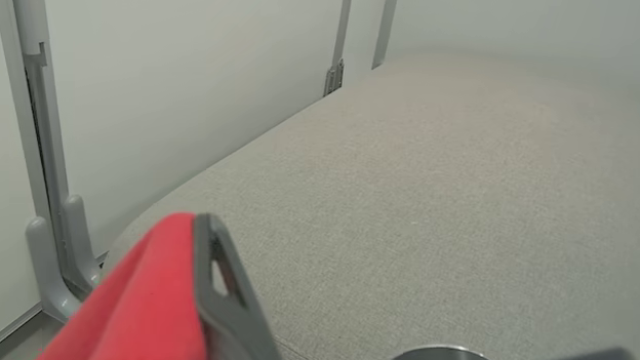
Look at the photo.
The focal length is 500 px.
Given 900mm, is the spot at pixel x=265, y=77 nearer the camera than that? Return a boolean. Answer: false
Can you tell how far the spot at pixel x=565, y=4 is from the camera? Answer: 1281mm
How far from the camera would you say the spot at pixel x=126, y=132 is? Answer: 847mm
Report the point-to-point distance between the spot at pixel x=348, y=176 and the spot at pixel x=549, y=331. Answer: 283mm
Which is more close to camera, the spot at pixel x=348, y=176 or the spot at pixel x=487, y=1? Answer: the spot at pixel x=348, y=176
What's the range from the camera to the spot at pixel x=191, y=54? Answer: 949mm
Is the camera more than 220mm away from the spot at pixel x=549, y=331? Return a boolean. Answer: true
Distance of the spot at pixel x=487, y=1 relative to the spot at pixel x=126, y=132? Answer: 961mm
